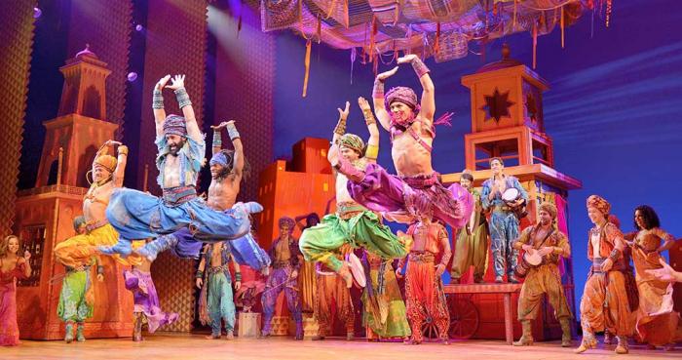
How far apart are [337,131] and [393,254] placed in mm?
1134

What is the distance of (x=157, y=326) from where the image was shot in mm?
7281

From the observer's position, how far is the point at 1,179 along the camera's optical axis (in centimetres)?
812

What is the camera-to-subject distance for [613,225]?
618cm

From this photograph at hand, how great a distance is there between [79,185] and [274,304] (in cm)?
287

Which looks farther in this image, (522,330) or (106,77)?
(106,77)

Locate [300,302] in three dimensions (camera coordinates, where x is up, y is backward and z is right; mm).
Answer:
(-1562, -8344, -514)

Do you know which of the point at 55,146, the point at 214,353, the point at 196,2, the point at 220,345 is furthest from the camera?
the point at 196,2

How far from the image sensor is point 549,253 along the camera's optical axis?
678 cm

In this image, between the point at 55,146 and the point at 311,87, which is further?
the point at 311,87

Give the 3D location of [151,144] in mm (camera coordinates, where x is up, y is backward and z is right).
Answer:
(520, -9727, -2810)

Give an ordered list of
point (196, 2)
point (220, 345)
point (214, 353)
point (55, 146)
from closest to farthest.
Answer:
point (214, 353), point (220, 345), point (55, 146), point (196, 2)

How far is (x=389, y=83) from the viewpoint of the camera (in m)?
11.3

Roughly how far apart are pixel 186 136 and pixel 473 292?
12.5 ft

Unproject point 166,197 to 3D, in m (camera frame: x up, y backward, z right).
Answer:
(-0.13, -4.86, -1.29)

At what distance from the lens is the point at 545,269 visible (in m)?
6.89

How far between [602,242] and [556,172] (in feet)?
6.86

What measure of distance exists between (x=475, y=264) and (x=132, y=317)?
4319 mm

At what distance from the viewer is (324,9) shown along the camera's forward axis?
798 centimetres

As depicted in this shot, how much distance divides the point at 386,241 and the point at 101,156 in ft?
11.4

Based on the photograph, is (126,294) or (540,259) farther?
(126,294)

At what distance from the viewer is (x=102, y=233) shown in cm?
748

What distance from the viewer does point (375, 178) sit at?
4.25m
